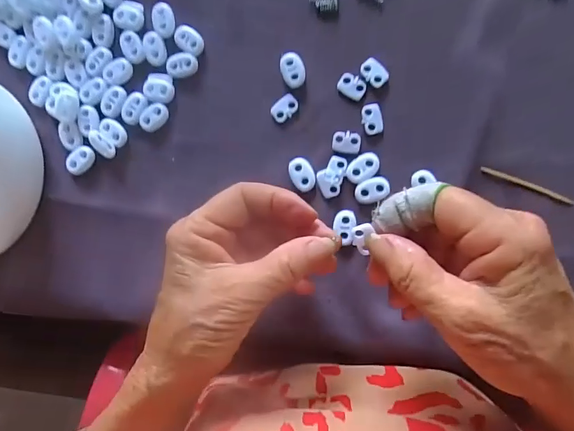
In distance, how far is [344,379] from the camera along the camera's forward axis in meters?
0.265

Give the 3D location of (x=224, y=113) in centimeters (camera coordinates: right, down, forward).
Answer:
(-4.4, -7.3, 28.6)

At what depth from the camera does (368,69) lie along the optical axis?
10.46 inches

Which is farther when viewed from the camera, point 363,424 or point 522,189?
point 522,189

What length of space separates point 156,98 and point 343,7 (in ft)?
0.465

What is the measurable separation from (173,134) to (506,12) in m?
0.233

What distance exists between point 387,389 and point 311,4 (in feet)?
0.841

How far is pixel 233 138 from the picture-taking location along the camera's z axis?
28.5cm

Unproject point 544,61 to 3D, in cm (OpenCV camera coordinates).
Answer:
(16.0, -9.6, 25.1)

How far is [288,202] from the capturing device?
0.220m

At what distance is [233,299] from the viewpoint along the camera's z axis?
0.657 ft

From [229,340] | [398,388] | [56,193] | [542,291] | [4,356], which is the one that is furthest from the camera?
[4,356]

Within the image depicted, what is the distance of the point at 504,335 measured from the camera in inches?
6.51

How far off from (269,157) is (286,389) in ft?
0.509

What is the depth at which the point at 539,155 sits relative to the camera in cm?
25.4

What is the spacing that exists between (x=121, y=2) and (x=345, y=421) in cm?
31.0

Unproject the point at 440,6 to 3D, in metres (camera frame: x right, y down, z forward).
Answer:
(0.099, -0.134, 0.260)

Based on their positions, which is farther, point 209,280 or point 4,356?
point 4,356

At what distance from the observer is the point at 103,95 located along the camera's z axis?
289 millimetres

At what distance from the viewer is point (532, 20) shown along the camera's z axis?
25.3cm

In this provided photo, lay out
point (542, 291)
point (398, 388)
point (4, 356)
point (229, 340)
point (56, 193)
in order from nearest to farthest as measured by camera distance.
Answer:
1. point (542, 291)
2. point (229, 340)
3. point (398, 388)
4. point (56, 193)
5. point (4, 356)

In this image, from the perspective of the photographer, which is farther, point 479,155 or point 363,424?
point 479,155

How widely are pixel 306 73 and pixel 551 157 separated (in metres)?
0.165
